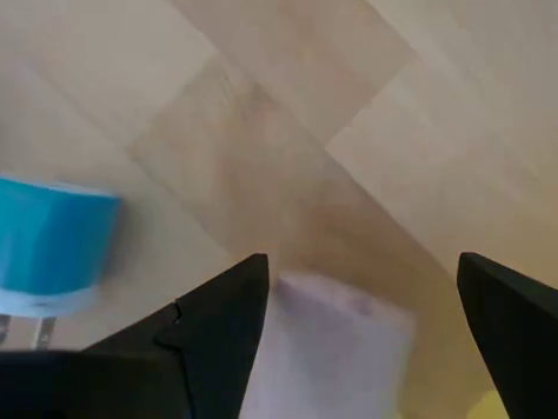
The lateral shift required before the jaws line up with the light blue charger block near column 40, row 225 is 88 millimeters left.
